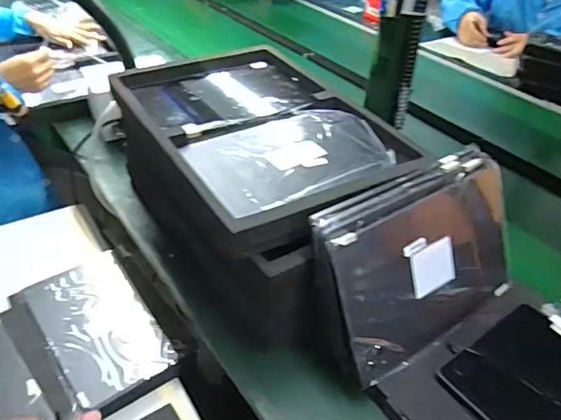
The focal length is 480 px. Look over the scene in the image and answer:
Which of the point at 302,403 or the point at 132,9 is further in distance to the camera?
the point at 132,9

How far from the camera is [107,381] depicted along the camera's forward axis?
0.624m

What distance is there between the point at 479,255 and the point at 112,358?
532 millimetres

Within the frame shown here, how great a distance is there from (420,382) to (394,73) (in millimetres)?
401

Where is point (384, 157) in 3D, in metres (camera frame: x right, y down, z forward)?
(0.131, -0.066, 0.612)

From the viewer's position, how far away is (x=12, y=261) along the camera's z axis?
0.848 m

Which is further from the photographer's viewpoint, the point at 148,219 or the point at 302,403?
the point at 148,219

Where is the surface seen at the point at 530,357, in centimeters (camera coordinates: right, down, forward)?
(28.9, 17.0, 55.8)

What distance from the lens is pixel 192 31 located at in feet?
5.002

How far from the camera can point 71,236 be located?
89.9 centimetres

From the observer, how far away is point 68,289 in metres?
0.757

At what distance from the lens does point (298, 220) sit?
49.0 cm

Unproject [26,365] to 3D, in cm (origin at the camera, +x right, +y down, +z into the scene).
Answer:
(-33.8, 20.8, 64.2)

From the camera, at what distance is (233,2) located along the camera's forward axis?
5.457ft

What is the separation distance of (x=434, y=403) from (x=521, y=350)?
134mm

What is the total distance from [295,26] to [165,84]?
0.935m

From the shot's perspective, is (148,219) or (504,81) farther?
(504,81)

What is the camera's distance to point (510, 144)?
1.369 meters

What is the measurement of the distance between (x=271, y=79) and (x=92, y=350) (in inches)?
19.42

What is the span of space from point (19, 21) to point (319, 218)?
3.449 feet

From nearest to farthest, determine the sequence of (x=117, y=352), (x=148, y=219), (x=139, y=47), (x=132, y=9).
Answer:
(x=117, y=352)
(x=148, y=219)
(x=139, y=47)
(x=132, y=9)

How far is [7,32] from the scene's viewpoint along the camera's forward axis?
3.747ft

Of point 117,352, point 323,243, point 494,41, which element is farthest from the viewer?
point 494,41
